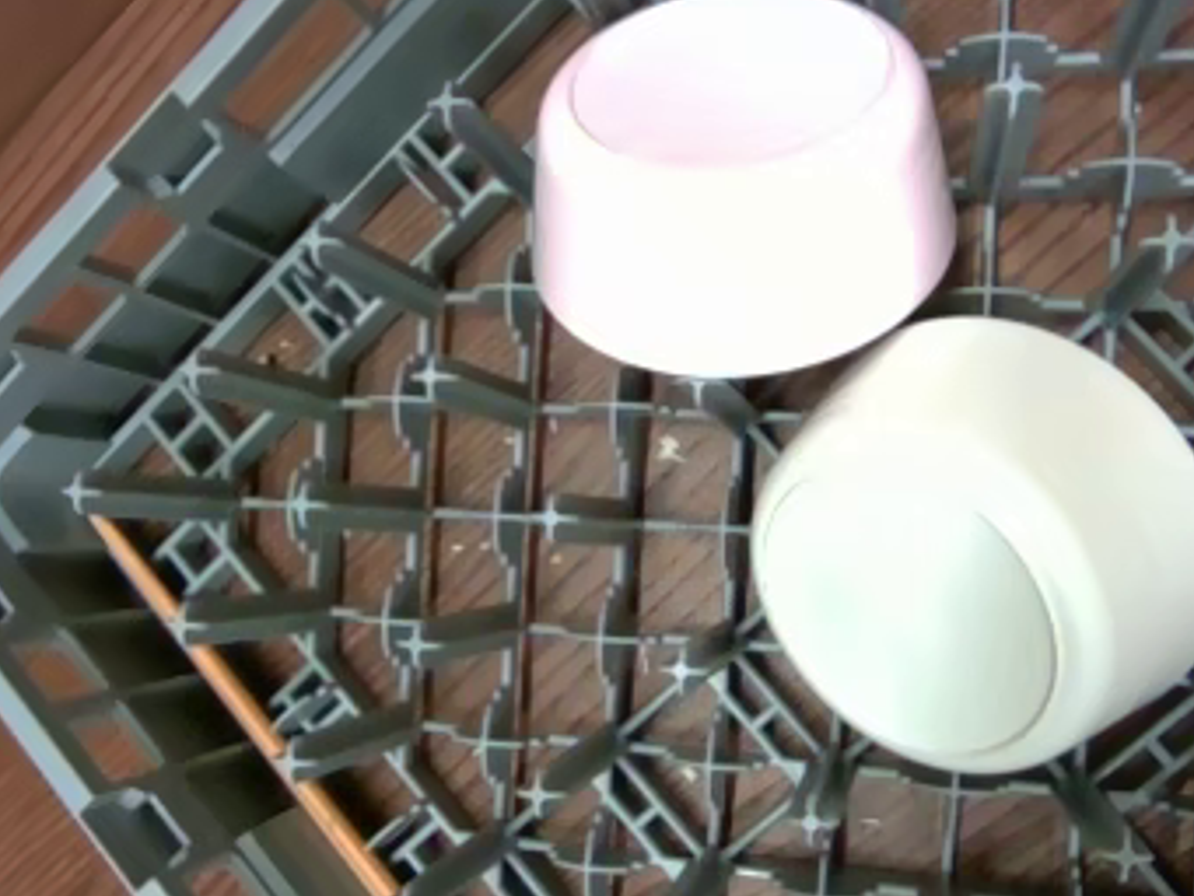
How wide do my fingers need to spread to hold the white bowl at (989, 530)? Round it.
About 11 centimetres across.
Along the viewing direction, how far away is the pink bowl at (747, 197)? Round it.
The camera is 26 centimetres from the pink bowl at (747, 197).
